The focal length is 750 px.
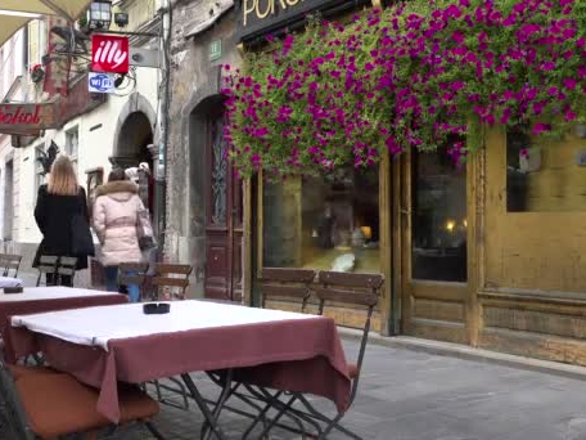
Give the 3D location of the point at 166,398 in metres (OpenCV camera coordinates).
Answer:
(-0.84, 1.19, 4.97)

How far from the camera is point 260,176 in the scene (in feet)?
28.6

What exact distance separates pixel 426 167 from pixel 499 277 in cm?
130

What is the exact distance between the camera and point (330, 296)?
403 cm

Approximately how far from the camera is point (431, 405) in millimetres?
4595

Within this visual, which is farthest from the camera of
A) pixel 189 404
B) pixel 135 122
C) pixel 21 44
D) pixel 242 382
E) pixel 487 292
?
pixel 21 44

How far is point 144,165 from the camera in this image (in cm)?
1213

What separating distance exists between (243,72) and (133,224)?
2.29 meters

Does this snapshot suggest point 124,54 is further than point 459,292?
Yes

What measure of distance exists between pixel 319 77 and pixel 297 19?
1.53 m

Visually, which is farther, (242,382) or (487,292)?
(487,292)

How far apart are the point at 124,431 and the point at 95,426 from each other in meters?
1.15

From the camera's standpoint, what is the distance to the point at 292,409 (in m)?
3.68

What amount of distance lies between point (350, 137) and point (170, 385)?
2.48 meters

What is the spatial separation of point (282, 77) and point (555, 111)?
281cm

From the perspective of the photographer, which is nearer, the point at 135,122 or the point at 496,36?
the point at 496,36

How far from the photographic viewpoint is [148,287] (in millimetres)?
6962

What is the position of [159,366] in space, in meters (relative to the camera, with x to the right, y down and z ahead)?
(-0.50, 0.55, 2.79)

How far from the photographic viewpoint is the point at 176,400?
16.1 ft

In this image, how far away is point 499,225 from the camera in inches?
237

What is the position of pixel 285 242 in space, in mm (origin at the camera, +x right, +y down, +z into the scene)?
(-82, 258, 8610)

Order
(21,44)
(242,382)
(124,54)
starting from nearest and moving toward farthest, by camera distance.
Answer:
(242,382) < (124,54) < (21,44)

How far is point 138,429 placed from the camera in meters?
4.24
